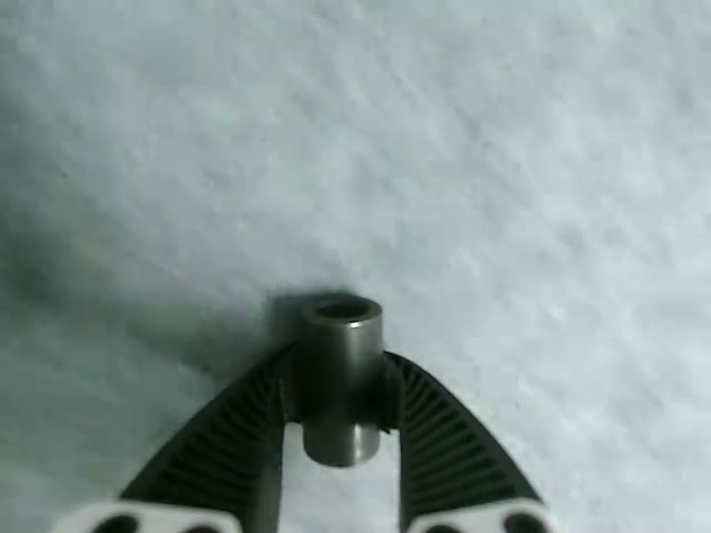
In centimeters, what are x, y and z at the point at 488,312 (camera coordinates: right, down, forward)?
(3.3, 1.2, 13.8)

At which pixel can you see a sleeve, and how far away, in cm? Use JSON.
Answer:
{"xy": [342, 331], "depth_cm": 11.0}

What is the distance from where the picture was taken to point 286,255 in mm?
127

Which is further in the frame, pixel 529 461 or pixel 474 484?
pixel 529 461

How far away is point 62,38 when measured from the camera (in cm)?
10.8

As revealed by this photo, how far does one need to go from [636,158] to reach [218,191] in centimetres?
10.5

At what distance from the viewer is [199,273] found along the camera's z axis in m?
0.126

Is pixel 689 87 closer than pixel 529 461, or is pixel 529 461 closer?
pixel 689 87

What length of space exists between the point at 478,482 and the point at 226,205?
8.3cm

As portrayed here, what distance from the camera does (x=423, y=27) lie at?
115 mm

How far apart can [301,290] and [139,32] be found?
69 mm

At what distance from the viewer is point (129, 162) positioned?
0.384ft

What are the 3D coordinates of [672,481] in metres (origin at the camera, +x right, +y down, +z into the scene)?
(0.098, 0.069, 0.162)

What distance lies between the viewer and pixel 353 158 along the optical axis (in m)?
0.122

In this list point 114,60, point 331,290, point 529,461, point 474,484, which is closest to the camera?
point 474,484

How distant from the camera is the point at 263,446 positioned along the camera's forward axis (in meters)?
0.093

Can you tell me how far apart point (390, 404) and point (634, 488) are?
9.8cm

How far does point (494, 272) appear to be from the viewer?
13.4cm
